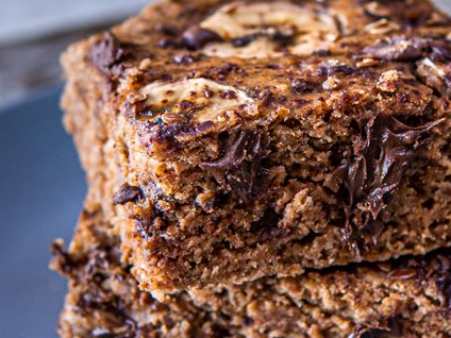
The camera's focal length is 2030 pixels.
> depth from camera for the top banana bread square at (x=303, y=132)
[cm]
Approx. 30.4 centimeters.
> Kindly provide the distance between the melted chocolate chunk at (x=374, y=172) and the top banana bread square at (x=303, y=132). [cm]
Approx. 1.3 centimeters.
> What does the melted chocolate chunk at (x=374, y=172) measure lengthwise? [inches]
Approx. 0.7 inches.
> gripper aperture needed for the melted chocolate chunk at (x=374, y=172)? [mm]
Approx. 9 millimeters.
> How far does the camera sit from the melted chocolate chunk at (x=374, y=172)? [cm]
Approx. 30.6 centimeters.
